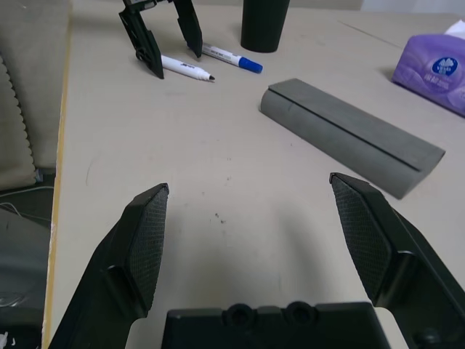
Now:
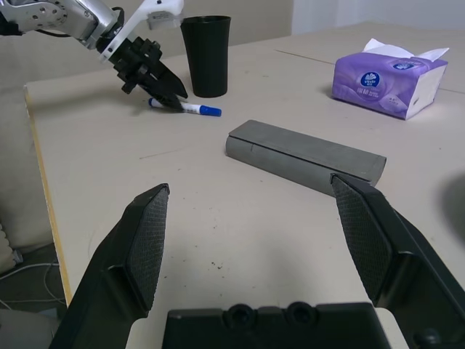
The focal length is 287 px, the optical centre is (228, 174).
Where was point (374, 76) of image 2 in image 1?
[451, 63]
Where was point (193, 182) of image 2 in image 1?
[217, 129]
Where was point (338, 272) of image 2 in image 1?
hidden
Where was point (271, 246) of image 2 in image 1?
[285, 214]
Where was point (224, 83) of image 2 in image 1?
[275, 41]
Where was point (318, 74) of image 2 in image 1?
[381, 55]
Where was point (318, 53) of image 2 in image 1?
[386, 34]
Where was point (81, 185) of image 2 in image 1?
[100, 105]
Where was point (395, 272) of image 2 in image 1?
on the gripper
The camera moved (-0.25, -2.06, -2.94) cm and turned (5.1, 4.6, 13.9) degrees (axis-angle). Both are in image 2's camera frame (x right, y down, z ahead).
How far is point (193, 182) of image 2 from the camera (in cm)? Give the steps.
In image 1: (217, 129)
Lens distortion: small
With the camera's turn undone = (217, 129) rotated by (-5.1, -4.6, -13.9) degrees = (187, 161)
Shift in y = 161 - 182 = -21 px
Pixels from centre = 161 - 174 = -13 px
Depth = (focal length * move down - pixels from centre * move ahead) / shift = (287 * (-2.06) - (-13) * (-2.94)) / (-21) = (-591.22 - 38.22) / (-21) = -629.44 / (-21) = 30.0 cm
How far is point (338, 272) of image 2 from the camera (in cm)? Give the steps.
In image 1: hidden, so can't triangulate
Depth by eye: about 20.4 cm
